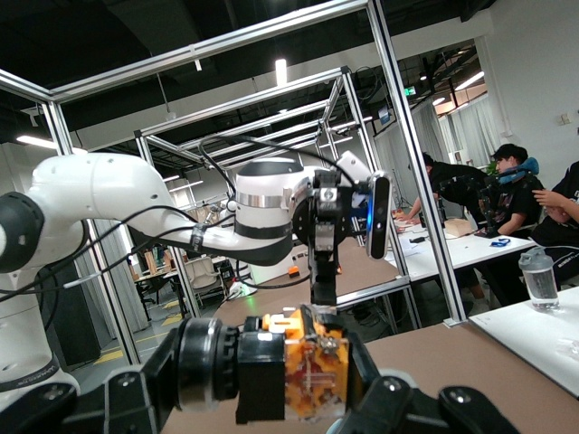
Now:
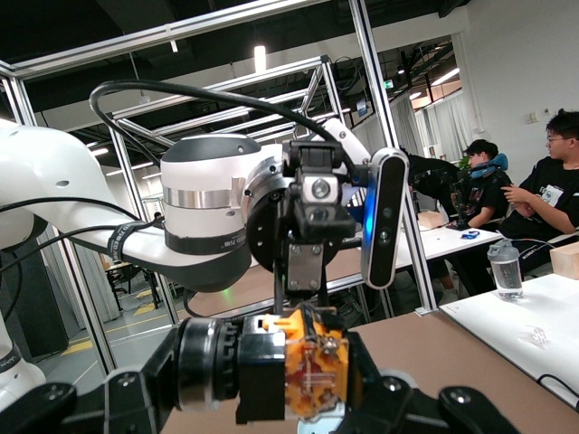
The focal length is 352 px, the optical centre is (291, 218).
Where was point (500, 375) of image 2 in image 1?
[536, 391]
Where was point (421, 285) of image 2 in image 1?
[448, 295]
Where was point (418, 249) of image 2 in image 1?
[444, 257]
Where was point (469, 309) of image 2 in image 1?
[500, 320]
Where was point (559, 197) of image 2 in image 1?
out of view
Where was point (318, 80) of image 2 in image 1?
[339, 91]
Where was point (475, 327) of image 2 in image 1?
[507, 339]
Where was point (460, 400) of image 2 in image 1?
on the gripper
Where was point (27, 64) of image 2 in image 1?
[64, 89]
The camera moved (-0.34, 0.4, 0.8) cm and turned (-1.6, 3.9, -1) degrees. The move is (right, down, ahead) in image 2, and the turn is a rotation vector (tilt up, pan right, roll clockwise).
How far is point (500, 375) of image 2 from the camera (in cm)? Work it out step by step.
Match in image 1: (536, 391)
Lens distortion: small
Corrected for the turn = (536, 391) rotated by (1.6, -3.9, 1) degrees = (496, 376)
Shift in x = 496 - 500 = -4 px, too small to triangulate
Depth ≈ 83.8 cm
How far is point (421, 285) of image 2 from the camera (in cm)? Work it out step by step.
Match in image 1: (448, 295)
Lens distortion: small
Corrected for the turn = (448, 295) rotated by (1.6, -3.9, 1) degrees = (418, 285)
Shift in x = 418 - 421 = -3 px, too small to triangulate
Depth ≈ 126.0 cm
